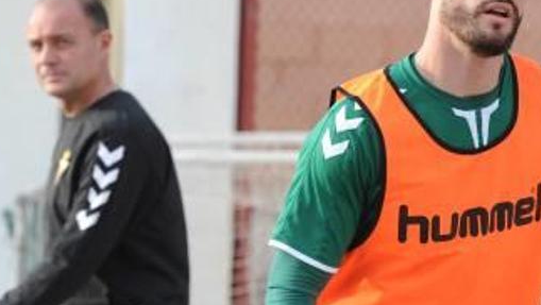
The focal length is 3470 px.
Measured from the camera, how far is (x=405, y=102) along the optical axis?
266 inches

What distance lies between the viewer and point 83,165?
899 cm

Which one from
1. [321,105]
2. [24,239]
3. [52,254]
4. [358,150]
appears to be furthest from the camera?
[321,105]

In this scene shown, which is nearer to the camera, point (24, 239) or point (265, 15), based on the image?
point (24, 239)

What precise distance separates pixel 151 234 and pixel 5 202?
15.6 ft

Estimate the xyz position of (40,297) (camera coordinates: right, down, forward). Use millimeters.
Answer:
(-574, 362, 8687)

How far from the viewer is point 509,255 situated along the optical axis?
690cm

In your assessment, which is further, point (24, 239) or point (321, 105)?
point (321, 105)

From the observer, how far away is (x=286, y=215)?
21.8ft

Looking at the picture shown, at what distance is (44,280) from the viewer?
8695mm

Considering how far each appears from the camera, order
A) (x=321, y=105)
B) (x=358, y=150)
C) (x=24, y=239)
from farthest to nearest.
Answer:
(x=321, y=105), (x=24, y=239), (x=358, y=150)

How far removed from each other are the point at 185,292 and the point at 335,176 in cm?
271

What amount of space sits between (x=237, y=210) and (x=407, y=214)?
7736 millimetres

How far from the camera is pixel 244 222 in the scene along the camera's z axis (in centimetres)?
1450

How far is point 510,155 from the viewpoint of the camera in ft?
22.6

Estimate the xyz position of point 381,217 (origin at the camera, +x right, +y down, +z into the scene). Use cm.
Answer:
(21, 13, 669)

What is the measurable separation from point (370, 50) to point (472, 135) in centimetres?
1780

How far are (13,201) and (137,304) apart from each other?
15.1ft

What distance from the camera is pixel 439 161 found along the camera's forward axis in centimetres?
671

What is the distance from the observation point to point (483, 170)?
6.79 m

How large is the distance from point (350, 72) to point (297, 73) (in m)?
0.56

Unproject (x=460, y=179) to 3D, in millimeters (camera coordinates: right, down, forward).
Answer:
(370, 52, 6738)
